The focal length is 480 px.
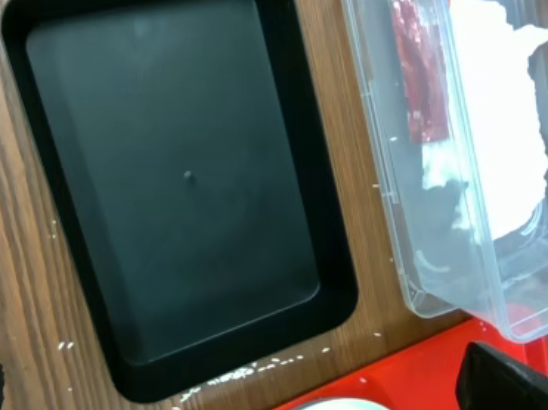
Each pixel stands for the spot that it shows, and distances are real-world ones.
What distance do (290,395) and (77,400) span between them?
16.8cm

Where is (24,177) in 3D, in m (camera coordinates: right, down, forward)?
(-0.166, -0.018, 0.305)

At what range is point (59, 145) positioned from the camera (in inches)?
12.31

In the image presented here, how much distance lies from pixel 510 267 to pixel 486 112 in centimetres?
14.8

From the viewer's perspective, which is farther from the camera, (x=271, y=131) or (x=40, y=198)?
(x=271, y=131)

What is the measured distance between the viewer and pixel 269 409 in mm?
393

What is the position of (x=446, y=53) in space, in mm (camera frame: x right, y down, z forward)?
(108, -95, 310)

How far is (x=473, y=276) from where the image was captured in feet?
1.208

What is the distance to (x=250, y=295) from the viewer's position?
0.378 meters

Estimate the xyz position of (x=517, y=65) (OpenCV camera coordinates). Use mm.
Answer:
(214, -124, 441)

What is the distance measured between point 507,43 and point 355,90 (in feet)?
0.485

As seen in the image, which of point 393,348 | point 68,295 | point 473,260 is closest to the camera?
point 68,295

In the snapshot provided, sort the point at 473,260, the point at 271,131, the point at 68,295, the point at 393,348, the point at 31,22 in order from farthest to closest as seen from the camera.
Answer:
the point at 393,348
the point at 271,131
the point at 473,260
the point at 68,295
the point at 31,22

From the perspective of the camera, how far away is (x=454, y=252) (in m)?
0.433

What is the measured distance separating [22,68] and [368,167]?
27.3 centimetres

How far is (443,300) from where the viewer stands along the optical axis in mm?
444

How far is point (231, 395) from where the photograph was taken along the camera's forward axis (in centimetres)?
37.8

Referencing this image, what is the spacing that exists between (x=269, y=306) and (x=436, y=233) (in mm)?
162

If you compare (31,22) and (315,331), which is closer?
(31,22)

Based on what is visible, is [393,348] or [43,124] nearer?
[43,124]

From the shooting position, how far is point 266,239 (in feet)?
1.242

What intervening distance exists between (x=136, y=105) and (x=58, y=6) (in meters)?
0.079

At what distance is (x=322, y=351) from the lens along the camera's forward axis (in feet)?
1.339
